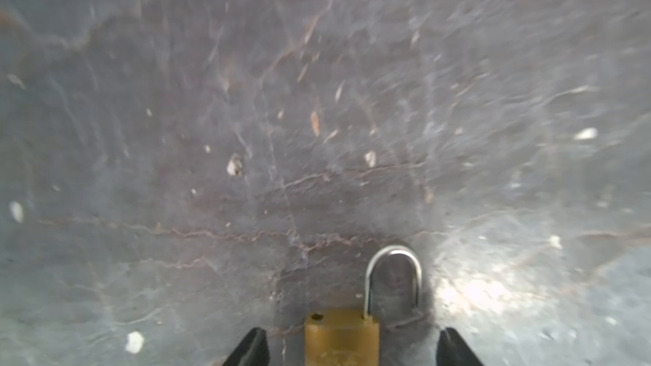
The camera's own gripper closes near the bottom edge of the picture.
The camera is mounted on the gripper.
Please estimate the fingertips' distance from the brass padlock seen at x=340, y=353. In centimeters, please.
0.5 centimeters.

